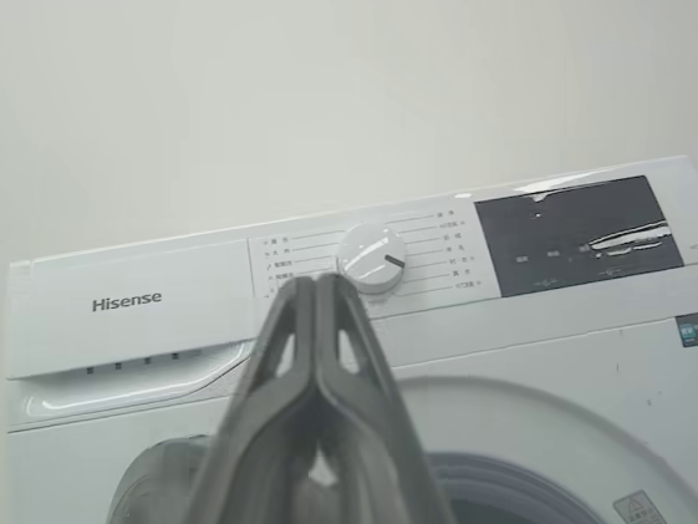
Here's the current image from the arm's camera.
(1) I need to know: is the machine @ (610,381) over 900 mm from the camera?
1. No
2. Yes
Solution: 1. No
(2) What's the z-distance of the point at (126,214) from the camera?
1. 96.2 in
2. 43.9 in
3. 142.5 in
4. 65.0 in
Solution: 2. 43.9 in
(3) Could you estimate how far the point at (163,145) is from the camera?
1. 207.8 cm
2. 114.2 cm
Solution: 2. 114.2 cm
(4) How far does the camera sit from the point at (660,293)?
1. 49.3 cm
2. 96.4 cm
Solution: 1. 49.3 cm
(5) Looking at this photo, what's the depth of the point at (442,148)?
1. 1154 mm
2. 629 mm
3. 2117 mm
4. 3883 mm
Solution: 1. 1154 mm
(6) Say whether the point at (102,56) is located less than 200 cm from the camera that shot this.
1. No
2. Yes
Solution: 2. Yes
